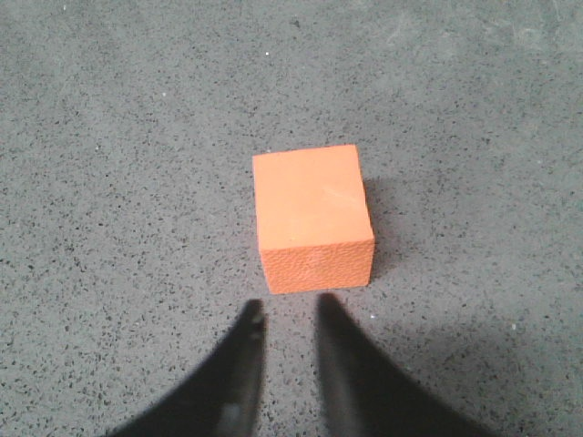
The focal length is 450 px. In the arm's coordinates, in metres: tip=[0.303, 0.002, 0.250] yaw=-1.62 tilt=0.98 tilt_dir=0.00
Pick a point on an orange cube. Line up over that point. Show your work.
Orange cube: at (314, 231)
Spot straight below the gripper: (322, 429)
Offset right in the image ≈ 0.003 m
Offset up in the image ≈ 0.079 m
Image right, in the arm's axes = (cos(yaw), sin(yaw)) = (cos(-1.62), sin(-1.62)) = (-0.049, -0.999)
Image up, in the arm's axes = (-sin(yaw), cos(yaw)) = (0.999, -0.049)
Move = offset right × image right + offset up × image up = 0.003 × (-0.049, -0.999) + 0.079 × (0.999, -0.049) = (0.079, -0.007) m
Target = tip + move = (0.303, 0.002) + (0.079, -0.007) = (0.382, -0.005) m
Distance to move = √(0.079² + (-0.007)²) = 0.079 m
Lined up to begin with (within 0.02 m)? 0.079 ≥ 0.02, so no
